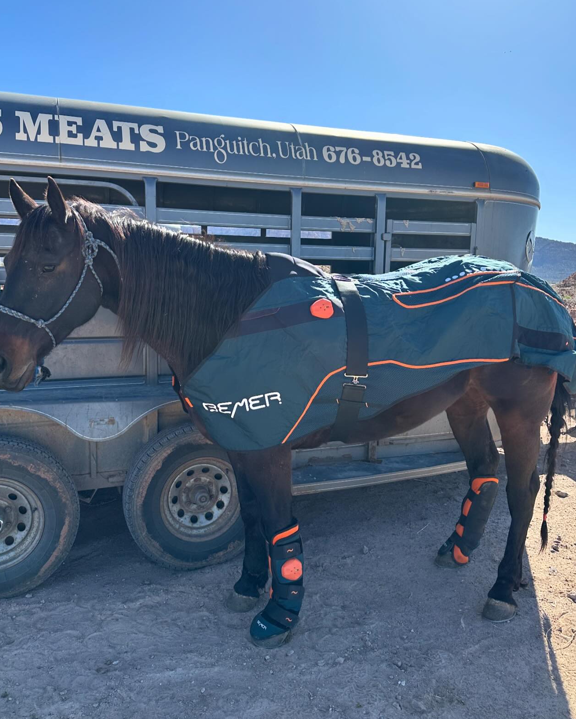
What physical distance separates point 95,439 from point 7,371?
3.13ft

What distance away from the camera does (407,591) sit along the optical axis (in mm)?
3400

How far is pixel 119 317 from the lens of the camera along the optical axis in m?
2.70

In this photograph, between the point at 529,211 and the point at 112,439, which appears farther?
the point at 529,211

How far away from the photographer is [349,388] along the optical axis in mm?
2745

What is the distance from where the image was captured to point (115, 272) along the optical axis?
2624 mm

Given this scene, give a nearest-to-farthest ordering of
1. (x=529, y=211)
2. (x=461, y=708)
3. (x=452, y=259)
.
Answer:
(x=461, y=708), (x=452, y=259), (x=529, y=211)

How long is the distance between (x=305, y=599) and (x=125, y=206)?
274 centimetres

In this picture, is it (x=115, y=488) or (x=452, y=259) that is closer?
(x=452, y=259)

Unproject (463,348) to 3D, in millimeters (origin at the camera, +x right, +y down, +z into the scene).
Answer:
(963, -65, 2940)

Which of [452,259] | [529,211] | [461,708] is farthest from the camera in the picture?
[529,211]

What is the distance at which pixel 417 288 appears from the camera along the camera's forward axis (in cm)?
297

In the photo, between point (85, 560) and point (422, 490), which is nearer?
point (85, 560)

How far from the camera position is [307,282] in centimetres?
278

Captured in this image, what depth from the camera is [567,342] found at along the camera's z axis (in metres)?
3.22

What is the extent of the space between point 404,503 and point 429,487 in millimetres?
425

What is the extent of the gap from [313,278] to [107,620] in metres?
2.23

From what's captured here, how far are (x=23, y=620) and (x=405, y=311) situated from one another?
2723 mm

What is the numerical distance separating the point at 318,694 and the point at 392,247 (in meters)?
3.01

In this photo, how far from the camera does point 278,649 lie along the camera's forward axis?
283 cm

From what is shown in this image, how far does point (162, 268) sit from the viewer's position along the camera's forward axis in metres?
2.68

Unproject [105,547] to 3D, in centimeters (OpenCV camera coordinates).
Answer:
(-131, 135, 381)

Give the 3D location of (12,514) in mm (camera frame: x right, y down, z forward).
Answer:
(-1674, 941, 3196)
